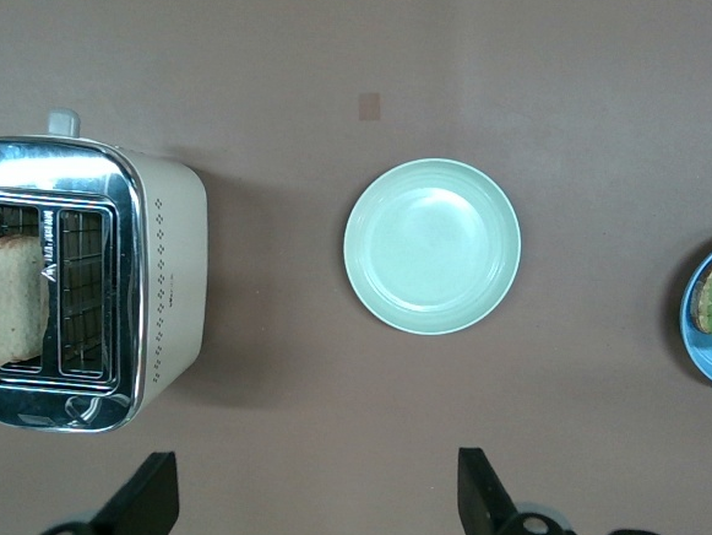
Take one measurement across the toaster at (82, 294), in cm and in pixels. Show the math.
True size ≈ 24.5 cm
Opposite edges: (82, 139), (82, 431)
Size in the image = 431 - 139 = 292 px
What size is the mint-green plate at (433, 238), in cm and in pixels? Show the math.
True size ≈ 19.9 cm
Opposite edges: (432, 158), (432, 334)
Size in the image = 334 - 158 = 176 px
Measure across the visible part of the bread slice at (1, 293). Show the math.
True size ≈ 10.1 cm
Opposite edges: (1, 238), (1, 365)
Size in the image = 365 - 238 = 127 px
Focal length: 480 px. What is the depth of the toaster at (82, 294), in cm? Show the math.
Distance = focal length × true size / size in the image = 480 × 24.5 / 292 = 40.3 cm
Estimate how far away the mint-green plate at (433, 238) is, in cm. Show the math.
Distance = focal length × true size / size in the image = 480 × 19.9 / 176 = 54.3 cm
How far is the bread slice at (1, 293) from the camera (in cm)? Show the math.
Distance = focal length × true size / size in the image = 480 × 10.1 / 127 = 38.2 cm
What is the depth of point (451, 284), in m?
0.555
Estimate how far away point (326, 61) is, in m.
0.527
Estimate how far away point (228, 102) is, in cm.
53.5
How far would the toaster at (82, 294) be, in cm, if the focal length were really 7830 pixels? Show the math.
Distance = focal length × true size / size in the image = 7830 × 24.5 / 292 = 657.0 cm
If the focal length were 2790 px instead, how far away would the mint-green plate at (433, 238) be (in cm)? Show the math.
Distance = focal length × true size / size in the image = 2790 × 19.9 / 176 = 315.5 cm
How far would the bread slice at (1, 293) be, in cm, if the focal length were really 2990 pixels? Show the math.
Distance = focal length × true size / size in the image = 2990 × 10.1 / 127 = 237.8 cm
